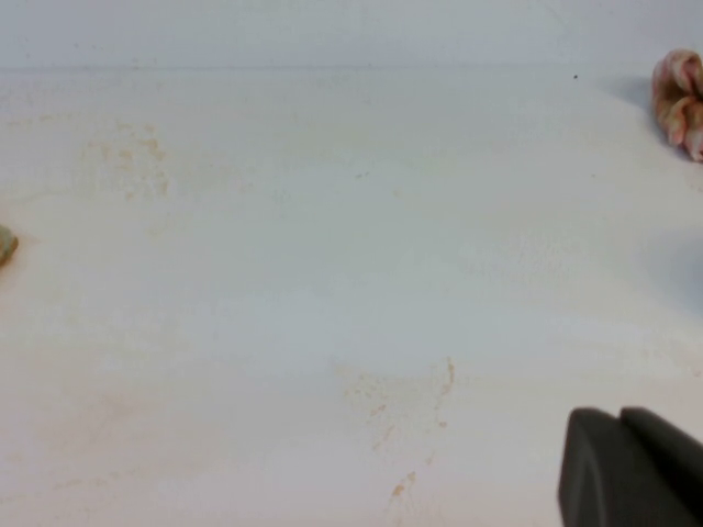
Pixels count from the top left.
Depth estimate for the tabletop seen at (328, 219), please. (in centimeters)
That's 33.2 centimeters.

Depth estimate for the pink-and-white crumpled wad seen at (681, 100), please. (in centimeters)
That's 39.4 centimeters.

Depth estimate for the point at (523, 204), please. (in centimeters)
That's 34.7 centimeters.

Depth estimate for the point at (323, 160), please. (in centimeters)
That's 36.8 centimeters.

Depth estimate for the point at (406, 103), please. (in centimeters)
That's 41.6 centimeters.

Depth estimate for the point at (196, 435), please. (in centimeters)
That's 24.1 centimeters.

